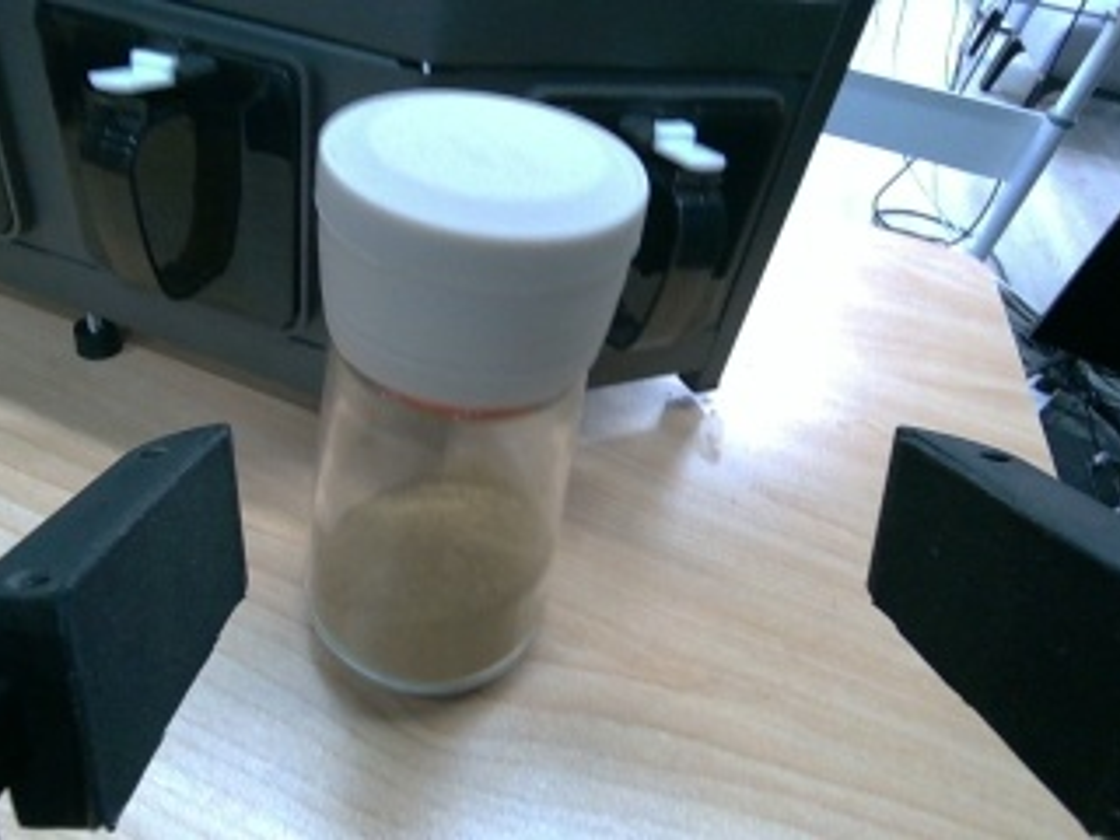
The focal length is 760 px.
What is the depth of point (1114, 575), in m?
0.065
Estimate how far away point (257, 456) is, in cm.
25.7
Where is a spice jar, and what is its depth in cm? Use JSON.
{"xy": [481, 190], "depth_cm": 11.8}
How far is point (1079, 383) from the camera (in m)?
1.411
